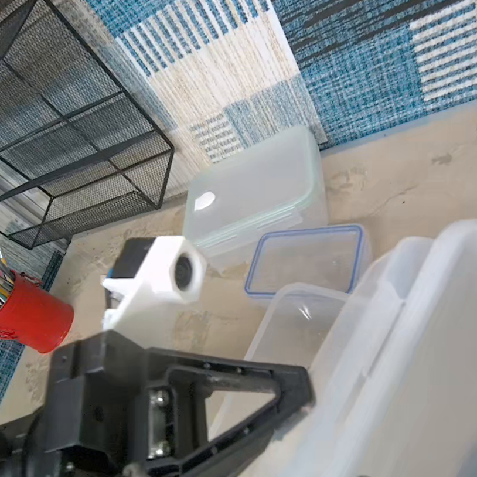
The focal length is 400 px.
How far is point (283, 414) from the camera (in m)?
0.18
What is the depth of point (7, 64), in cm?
57.3
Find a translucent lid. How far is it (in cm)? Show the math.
Location: (265, 182)
Edge pixels: (184, 224), (319, 158)
Span in the image = √((319 − 184)² + (224 − 158)²) = 150 px
True span ≈ 20.1 cm
Distance from the camera = focal length × true span ÷ span in the image = 400 × 20.1 ÷ 150 = 53.6 cm
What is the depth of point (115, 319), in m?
0.20
